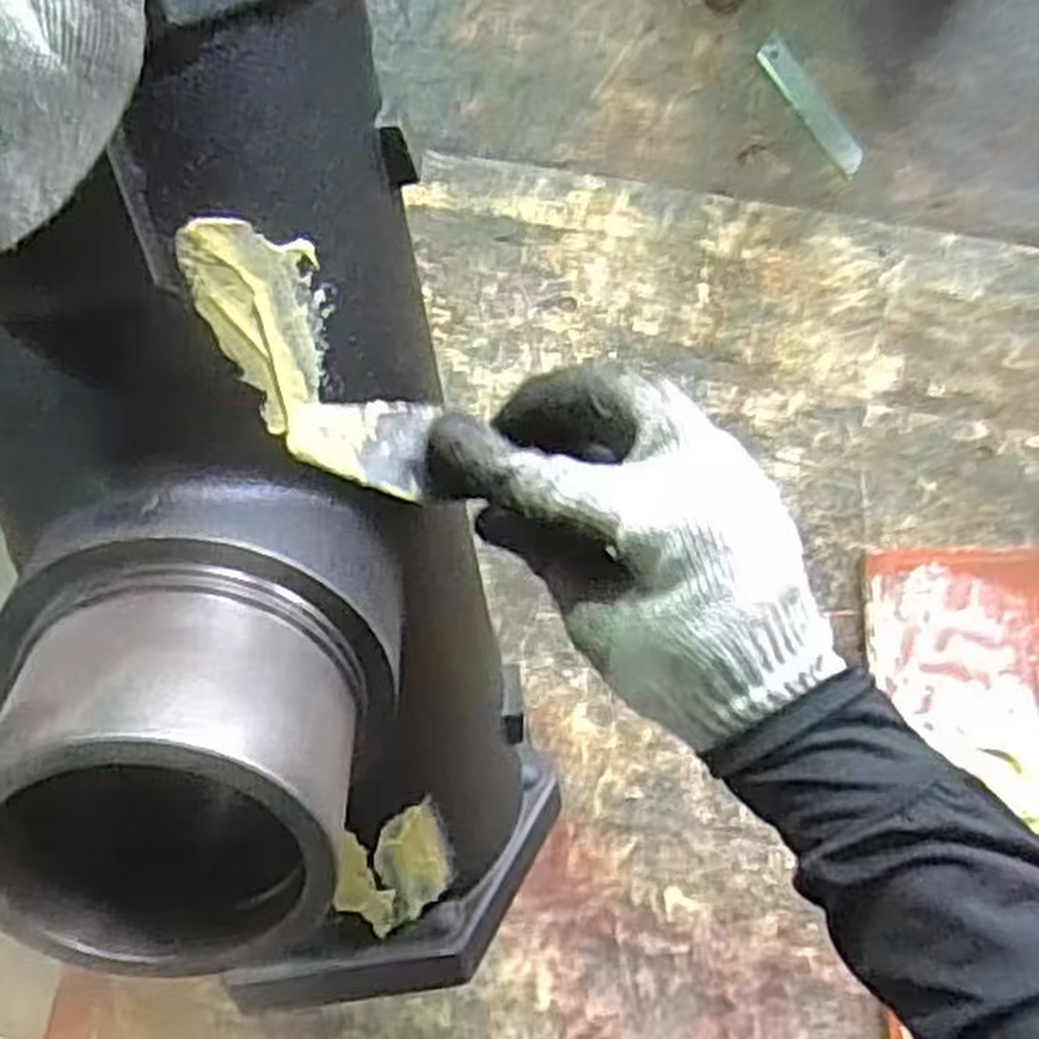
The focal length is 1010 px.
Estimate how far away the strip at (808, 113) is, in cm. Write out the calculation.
Edge pixels: (763, 43), (859, 170)
Real size ≈ 9.8 cm
Size in the image = √((859 - 763)² + (170 - 43)²) = 159 px
Distance from the camera = focal length · real size / size in the image = 1010 · 9.8 / 159 = 62.3 cm
